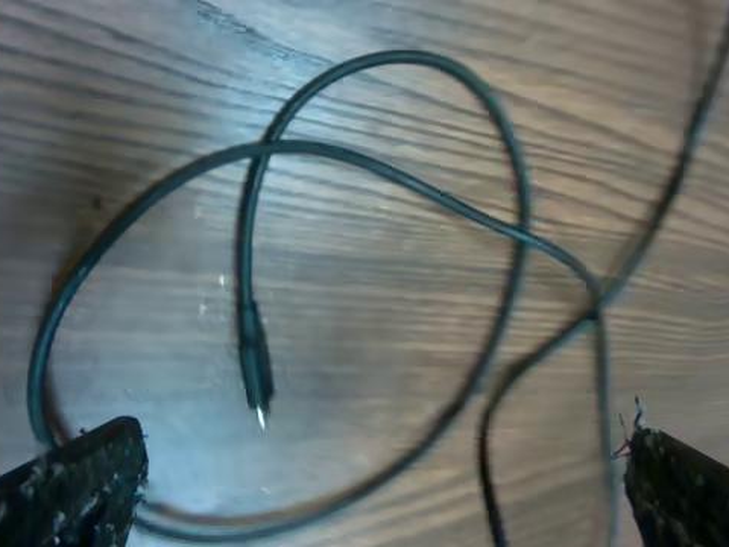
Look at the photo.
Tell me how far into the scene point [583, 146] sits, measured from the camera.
7.7 inches
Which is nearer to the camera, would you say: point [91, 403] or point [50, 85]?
point [50, 85]
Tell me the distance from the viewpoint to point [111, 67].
5.3 inches
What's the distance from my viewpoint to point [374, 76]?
6.3 inches
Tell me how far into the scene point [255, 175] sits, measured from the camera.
6.0 inches
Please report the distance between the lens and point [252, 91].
5.8 inches
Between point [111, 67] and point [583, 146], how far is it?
6.6 inches
